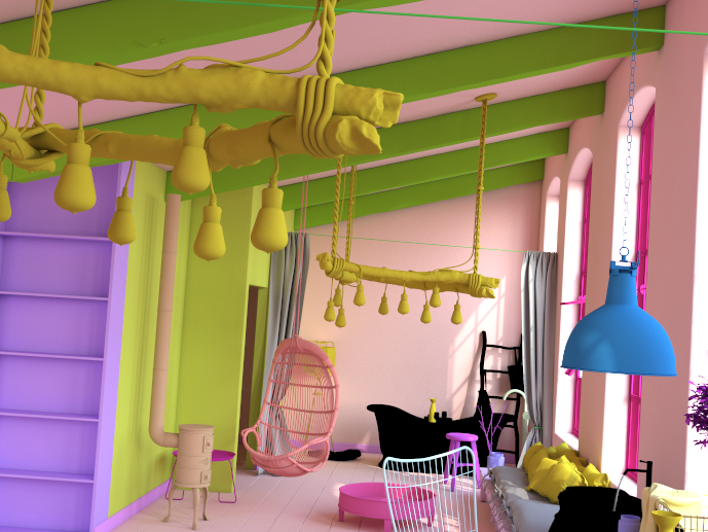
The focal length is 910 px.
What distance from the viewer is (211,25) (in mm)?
4330

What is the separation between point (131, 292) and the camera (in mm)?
7643

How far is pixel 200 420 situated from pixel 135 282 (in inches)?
83.5

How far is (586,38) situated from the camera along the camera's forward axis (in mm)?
6223

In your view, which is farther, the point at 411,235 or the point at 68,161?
the point at 411,235

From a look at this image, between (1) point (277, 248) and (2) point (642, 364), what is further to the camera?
(2) point (642, 364)

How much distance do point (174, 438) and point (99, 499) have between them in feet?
2.86

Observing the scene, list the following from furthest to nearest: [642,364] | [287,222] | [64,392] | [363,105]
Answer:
1. [287,222]
2. [64,392]
3. [642,364]
4. [363,105]

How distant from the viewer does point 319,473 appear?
10.6m

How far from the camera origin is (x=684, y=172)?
18.0 ft

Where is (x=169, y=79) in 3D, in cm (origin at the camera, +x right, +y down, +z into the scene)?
(-46, -47, 231)

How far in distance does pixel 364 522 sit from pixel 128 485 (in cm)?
211

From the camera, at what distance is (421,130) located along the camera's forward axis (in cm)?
831

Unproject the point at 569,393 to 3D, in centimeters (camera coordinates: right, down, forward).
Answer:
(239, 141, 1002)

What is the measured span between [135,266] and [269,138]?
543cm

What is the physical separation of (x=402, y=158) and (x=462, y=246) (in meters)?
2.61

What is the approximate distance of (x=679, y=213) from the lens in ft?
18.2

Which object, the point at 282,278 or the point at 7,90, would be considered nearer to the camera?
the point at 7,90

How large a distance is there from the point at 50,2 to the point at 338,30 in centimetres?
224

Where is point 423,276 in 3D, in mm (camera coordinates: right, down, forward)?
(596, 87, 7750)

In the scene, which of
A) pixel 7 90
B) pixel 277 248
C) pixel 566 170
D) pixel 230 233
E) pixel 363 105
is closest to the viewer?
pixel 363 105

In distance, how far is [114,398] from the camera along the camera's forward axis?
291 inches

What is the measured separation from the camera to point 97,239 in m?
7.22
